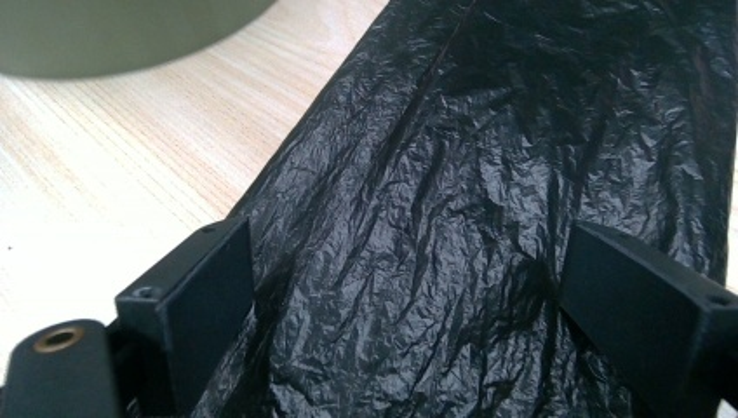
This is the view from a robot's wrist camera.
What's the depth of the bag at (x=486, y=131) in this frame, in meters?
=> Along the camera's viewing axis, the bag at (x=486, y=131) is 0.123 m out.
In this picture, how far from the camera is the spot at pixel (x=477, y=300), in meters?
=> The distance from the camera to the spot at pixel (x=477, y=300) is 0.097 m.
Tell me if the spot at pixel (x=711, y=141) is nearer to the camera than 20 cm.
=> Yep.
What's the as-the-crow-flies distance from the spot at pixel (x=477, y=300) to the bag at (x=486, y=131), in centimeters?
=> A string stretched from the spot at pixel (x=477, y=300) to the bag at (x=486, y=131) would measure 5.6 cm.
